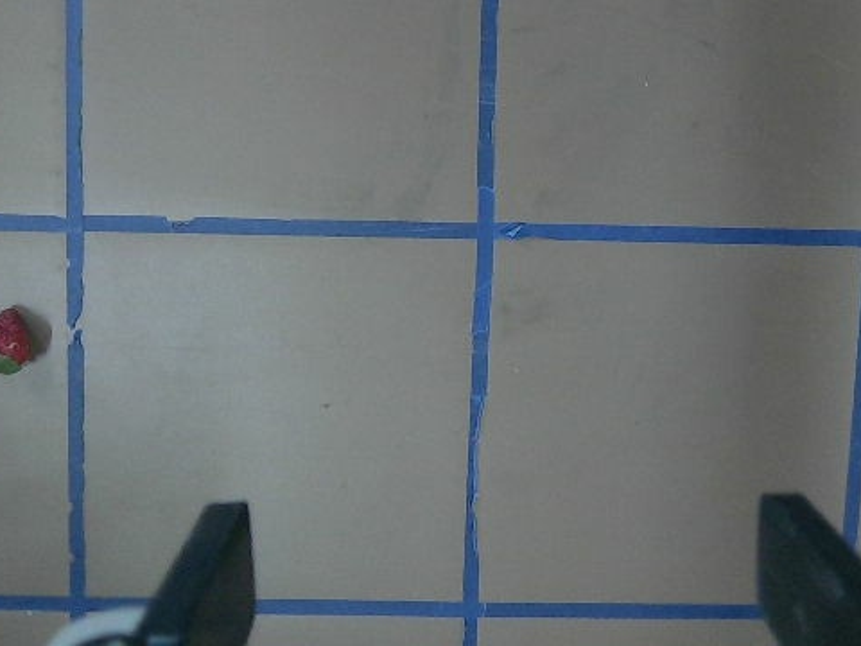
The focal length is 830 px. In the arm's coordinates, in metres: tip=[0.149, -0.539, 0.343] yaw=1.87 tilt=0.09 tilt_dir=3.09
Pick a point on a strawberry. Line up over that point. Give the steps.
Strawberry: pixel (0, 345)
Where the gripper would land: (446, 302)
Offset right in the image ≈ -0.254 m
Offset up in the image ≈ -0.015 m
Image right, in the arm's axes = (cos(yaw), sin(yaw)) = (cos(1.87), sin(1.87)) = (-0.295, 0.956)
Image up, in the arm's axes = (-sin(yaw), cos(yaw)) = (-0.956, -0.295)
Move = offset right · image right + offset up · image up = -0.254 · (-0.295, 0.956) + (-0.015) · (-0.956, -0.295) = (0.089, -0.238) m
Goal = tip + move = (0.149, -0.539) + (0.089, -0.238) = (0.238, -0.777) m
Length of the move = √(0.089² + (-0.238)²) = 0.254 m
Lined up before moving (within 0.02 m)? 0.254 ≥ 0.02, so no
